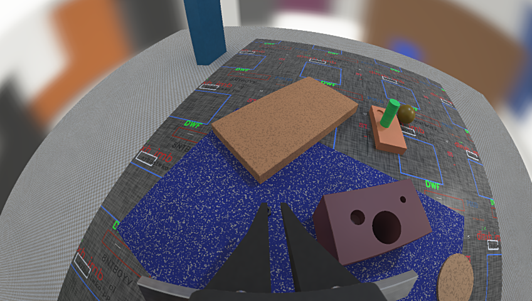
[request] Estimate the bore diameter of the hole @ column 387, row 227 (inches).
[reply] 1.4 inches
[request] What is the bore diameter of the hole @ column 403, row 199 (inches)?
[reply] 0.3 inches
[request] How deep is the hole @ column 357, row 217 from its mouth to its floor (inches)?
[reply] 0.5 inches
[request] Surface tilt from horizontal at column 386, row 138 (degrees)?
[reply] 0 degrees
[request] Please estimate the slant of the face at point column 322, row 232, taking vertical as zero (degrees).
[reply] 0 degrees
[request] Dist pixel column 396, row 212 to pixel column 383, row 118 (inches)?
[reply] 7.4 inches
